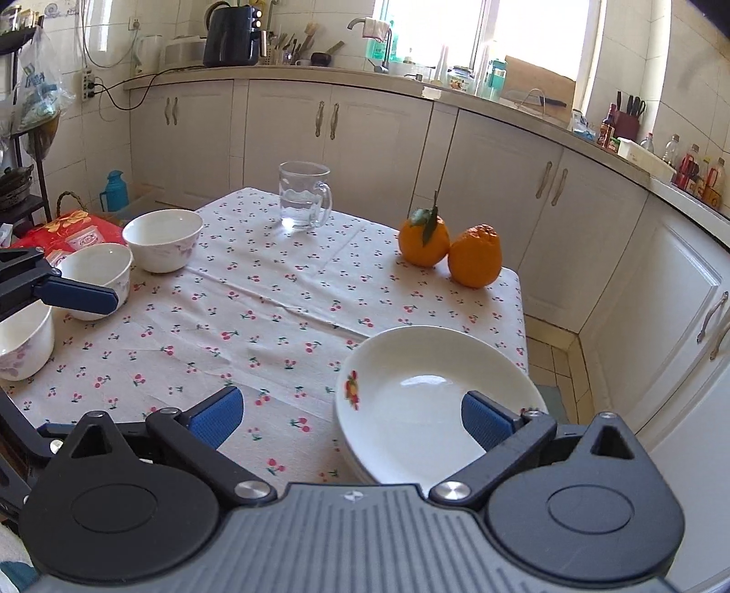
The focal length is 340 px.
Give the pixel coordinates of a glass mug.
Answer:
(304, 196)

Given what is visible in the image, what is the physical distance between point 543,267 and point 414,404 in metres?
1.099

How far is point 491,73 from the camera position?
0.969 meters

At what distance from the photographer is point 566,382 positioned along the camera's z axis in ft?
3.655

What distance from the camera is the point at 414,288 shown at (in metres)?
0.450

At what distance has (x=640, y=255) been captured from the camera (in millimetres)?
829

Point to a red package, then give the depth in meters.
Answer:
(69, 231), 0.481 meters

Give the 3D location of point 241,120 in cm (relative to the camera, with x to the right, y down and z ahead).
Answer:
(-46.8, -80.9, 120.5)

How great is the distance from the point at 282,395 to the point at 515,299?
14.61 inches

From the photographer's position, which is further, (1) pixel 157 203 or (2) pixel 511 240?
(1) pixel 157 203

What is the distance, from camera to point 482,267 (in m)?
0.444

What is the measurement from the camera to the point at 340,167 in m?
1.202

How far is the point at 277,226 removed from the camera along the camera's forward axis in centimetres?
53.0

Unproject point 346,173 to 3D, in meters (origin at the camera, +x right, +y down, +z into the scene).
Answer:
(-0.026, -0.528, 1.209)

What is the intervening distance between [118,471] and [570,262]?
1351 millimetres

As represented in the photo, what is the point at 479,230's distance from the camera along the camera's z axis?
17.19 inches

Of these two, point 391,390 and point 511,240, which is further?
point 511,240

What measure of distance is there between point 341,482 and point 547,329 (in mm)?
1311

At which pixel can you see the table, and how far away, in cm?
[292,292], 39.9 cm

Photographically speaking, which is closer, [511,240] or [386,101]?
[386,101]
